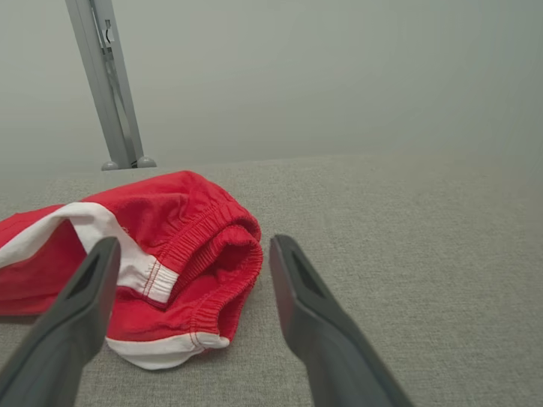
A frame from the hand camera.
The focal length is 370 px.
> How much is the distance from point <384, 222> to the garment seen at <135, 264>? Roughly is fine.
0.23 m.
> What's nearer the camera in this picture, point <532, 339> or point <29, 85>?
Point <532, 339>.
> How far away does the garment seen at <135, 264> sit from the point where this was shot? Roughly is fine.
0.21 m.
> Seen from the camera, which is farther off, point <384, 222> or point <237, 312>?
Point <384, 222>.
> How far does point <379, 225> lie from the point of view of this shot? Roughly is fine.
0.35 m.
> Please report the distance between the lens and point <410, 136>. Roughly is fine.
0.75 m.
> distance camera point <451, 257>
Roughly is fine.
0.32 m.
